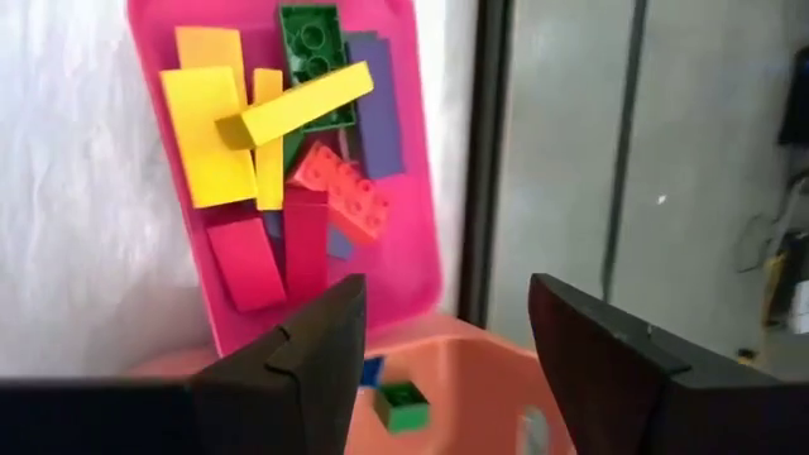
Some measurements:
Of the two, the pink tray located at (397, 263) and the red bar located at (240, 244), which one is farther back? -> pink tray
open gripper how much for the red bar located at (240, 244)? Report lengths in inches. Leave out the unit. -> 1.2
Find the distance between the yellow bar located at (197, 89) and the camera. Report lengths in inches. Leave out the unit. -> 7.1
